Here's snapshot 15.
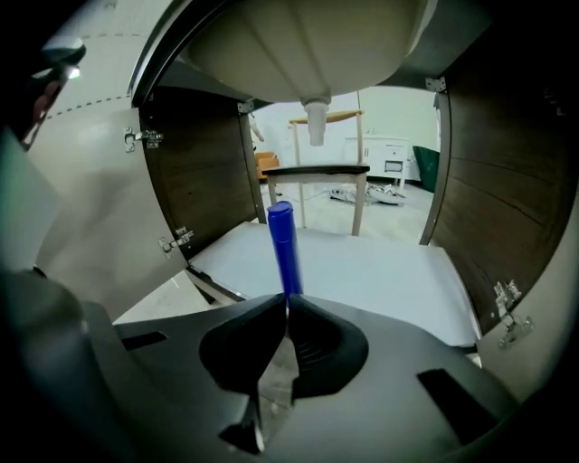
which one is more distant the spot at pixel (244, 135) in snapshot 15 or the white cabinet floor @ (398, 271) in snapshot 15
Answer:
spot at pixel (244, 135) in snapshot 15
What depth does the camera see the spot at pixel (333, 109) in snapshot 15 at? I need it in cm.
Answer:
202.2
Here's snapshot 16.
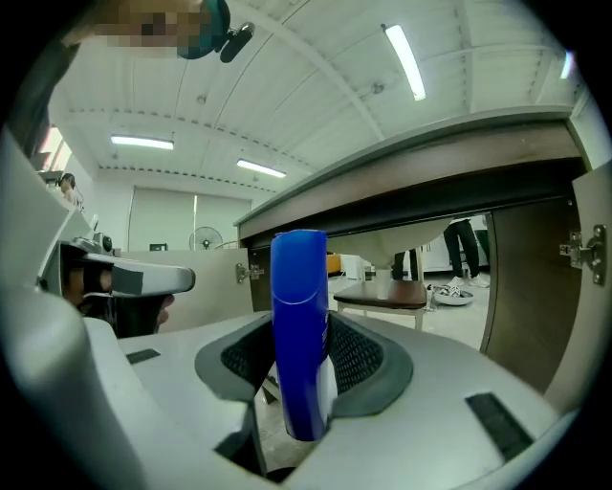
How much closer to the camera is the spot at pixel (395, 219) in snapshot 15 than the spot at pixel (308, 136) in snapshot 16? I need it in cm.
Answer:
154.5
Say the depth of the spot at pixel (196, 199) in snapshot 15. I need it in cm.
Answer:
36.2
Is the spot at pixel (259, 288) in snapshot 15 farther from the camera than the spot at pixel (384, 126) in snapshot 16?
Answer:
no
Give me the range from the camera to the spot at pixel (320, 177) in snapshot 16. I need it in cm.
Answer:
21.2
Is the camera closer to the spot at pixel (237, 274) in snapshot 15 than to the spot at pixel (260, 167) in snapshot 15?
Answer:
yes
